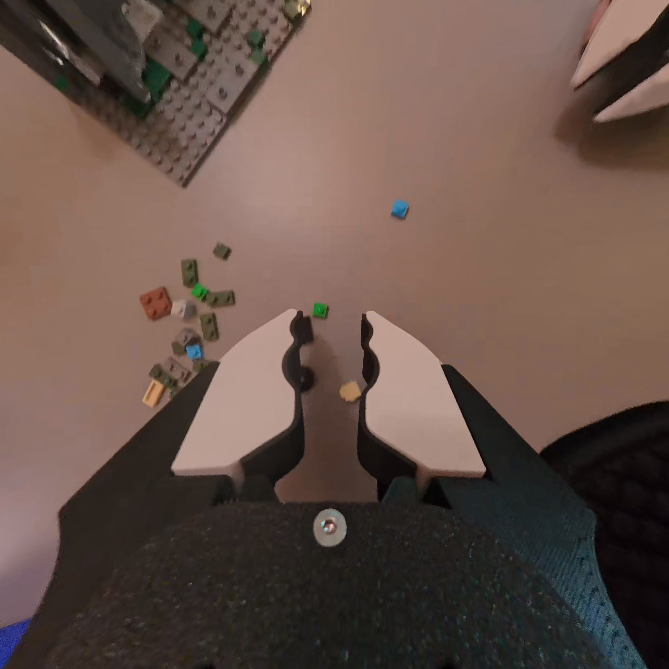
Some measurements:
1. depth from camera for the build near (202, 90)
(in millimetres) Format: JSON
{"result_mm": 163}
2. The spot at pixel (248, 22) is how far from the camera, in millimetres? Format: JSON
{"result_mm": 162}
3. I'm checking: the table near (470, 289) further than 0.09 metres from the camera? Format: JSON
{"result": true}
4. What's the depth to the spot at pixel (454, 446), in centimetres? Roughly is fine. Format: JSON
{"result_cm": 7}
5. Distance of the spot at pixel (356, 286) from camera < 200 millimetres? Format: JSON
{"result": true}
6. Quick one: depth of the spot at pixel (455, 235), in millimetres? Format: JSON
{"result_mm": 164}
